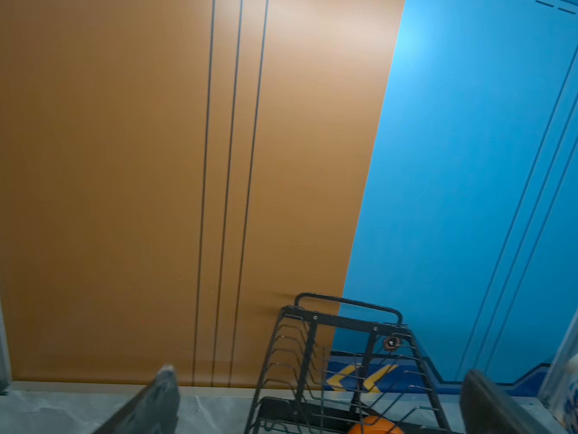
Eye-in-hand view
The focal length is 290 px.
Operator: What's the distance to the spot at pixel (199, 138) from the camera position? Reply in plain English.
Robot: In camera coordinates, the spot at pixel (199, 138) has a depth of 485 mm.
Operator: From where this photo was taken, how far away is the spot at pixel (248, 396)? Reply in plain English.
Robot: The photo places the spot at pixel (248, 396) at a depth of 594 mm.
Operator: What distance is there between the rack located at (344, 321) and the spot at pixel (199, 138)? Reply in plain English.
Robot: From the rack located at (344, 321) to the spot at pixel (199, 138) it is 353 mm.
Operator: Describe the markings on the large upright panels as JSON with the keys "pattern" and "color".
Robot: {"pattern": "thin parallel lines", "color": "dark"}
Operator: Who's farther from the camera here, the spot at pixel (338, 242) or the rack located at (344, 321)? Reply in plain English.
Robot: Ranking the spot at pixel (338, 242) and the rack located at (344, 321) by depth, the farther comes out as the spot at pixel (338, 242).
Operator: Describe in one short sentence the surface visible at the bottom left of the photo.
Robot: It is a pale grey surface with a marble-like look.
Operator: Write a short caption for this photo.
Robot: Black wire rack against two-tone panels
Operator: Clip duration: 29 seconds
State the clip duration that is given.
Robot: 29 seconds
